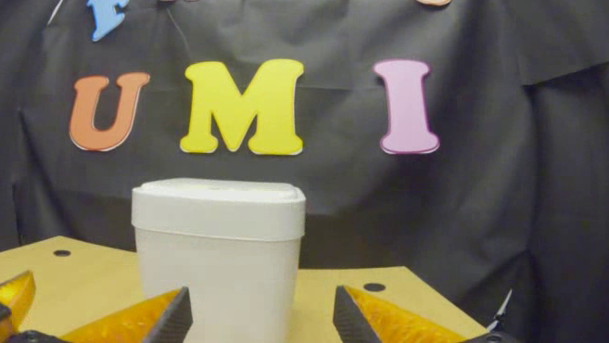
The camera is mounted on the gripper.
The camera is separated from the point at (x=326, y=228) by 31.1 inches.
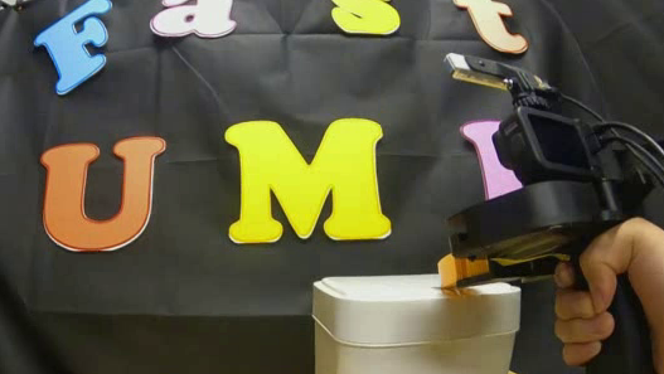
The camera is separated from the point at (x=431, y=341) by 11.4 inches.
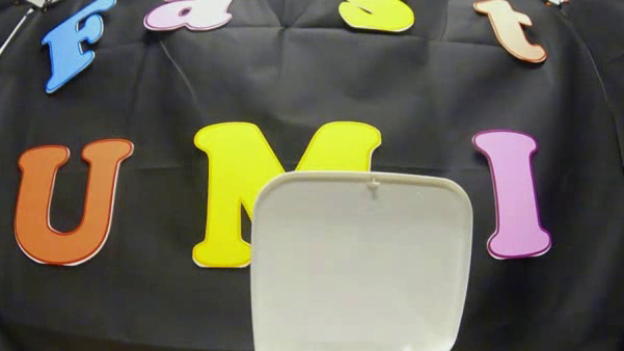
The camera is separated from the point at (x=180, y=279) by 19.2 inches.
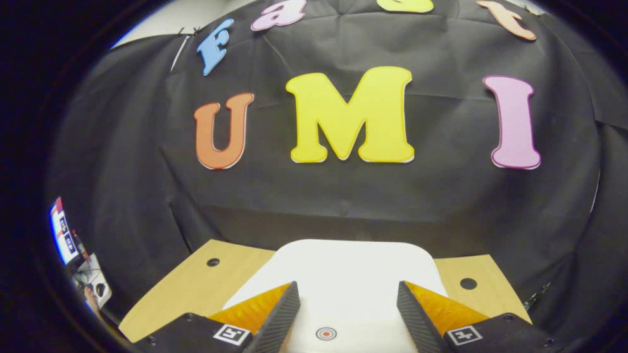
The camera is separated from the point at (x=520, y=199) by 13.9 inches.
